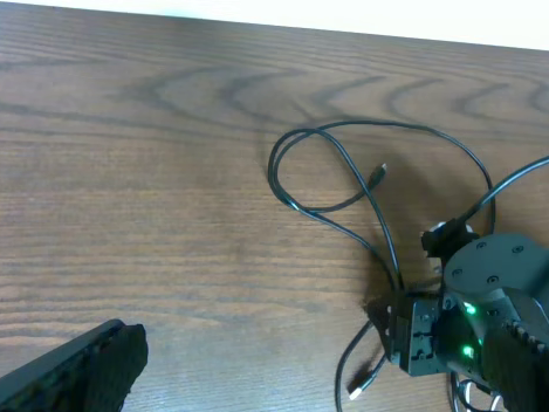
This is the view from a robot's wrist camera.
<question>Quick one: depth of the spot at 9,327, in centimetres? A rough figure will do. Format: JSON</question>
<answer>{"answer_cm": 36}</answer>
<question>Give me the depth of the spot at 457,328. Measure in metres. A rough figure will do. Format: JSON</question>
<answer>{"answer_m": 0.29}</answer>
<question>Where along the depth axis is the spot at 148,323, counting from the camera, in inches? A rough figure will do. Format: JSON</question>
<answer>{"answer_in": 15}</answer>
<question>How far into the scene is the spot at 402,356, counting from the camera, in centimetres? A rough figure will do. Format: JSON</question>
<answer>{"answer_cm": 32}</answer>
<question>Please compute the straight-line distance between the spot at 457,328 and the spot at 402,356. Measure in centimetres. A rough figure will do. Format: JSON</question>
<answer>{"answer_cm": 6}</answer>
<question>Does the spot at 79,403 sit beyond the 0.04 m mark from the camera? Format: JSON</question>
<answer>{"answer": true}</answer>
